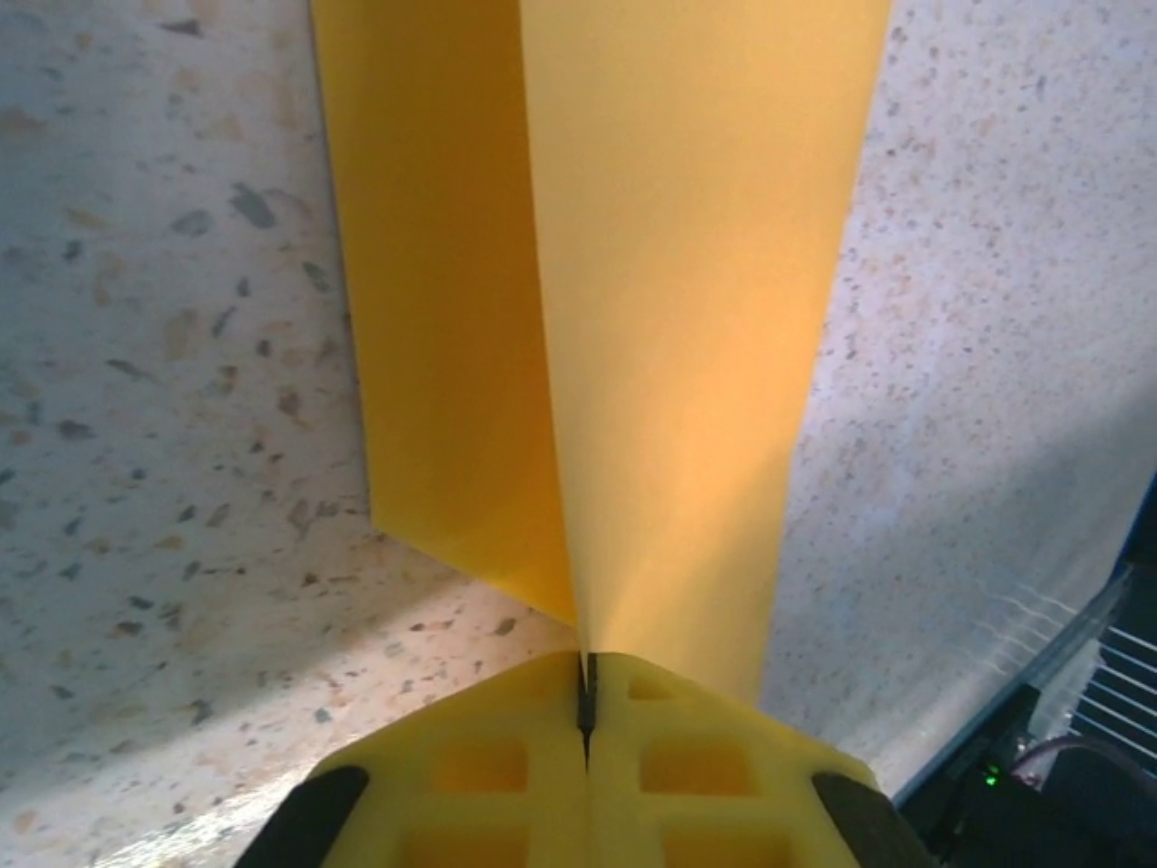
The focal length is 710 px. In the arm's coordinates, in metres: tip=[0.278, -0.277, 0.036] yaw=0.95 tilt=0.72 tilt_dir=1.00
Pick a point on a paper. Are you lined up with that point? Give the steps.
Paper: pixel (696, 125)
Where the gripper would land if it went straight down: (480, 598)
Error right in the image ~ 0.041 m
Error up in the image ~ 0.068 m
Image right, in the arm's axes = (cos(yaw), sin(yaw)) = (cos(0.95), sin(0.95)) = (0.582, 0.813)
Image up, in the arm's axes = (-sin(yaw), cos(yaw)) = (-0.813, 0.582)
Move = error right * image right + error up * image up = 0.041 * (0.582, 0.813) + 0.068 * (-0.813, 0.582) = (-0.031, 0.073) m
New position = tip + move = (0.278, -0.277) + (-0.031, 0.073) = (0.247, -0.204) m
Length of the move = sqrt((-0.031)**2 + 0.073**2) = 0.079 m
Lined up (within 0.02 m)? 0.079 >= 0.02, so no
